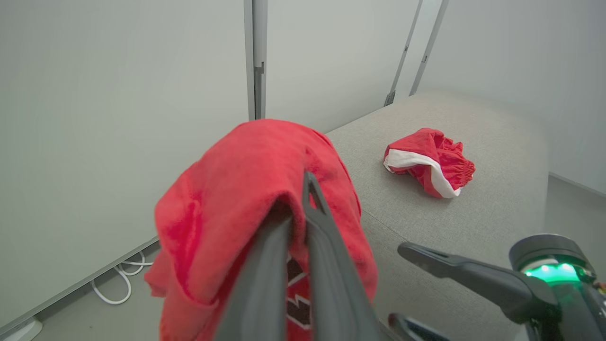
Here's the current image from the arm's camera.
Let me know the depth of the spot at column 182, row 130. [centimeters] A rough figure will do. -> 58
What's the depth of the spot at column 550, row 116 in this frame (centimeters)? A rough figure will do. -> 101
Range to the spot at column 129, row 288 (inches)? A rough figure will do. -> 24
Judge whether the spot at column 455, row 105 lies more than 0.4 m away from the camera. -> Yes
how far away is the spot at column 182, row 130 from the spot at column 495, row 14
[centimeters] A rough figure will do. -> 141
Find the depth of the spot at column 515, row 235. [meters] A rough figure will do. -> 0.40
